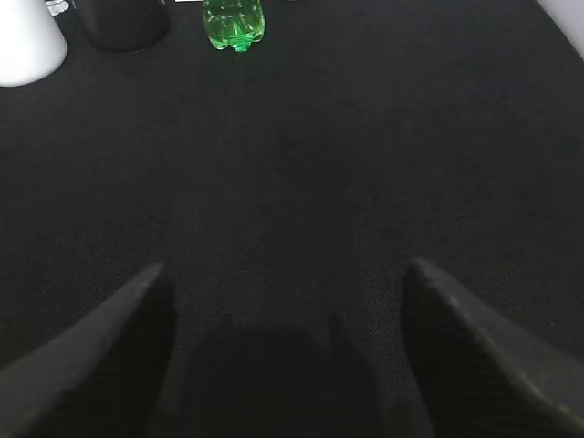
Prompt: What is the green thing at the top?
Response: It is the bottom of a clear green plastic bottle.

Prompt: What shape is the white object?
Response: The part of it in view looks cylindrical, with a rounded bottom edge.

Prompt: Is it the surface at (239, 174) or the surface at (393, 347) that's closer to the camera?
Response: surface at (393, 347)

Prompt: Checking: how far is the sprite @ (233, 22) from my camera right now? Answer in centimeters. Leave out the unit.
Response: 38

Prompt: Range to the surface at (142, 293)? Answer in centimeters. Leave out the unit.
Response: 10

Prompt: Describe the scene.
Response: A mostly empty black surface fills the view, with a few objects cut off along the top edge, including a white one, a black one and a clear green bottle. Two dark, blurry gripper fingers reach in from the bottom.

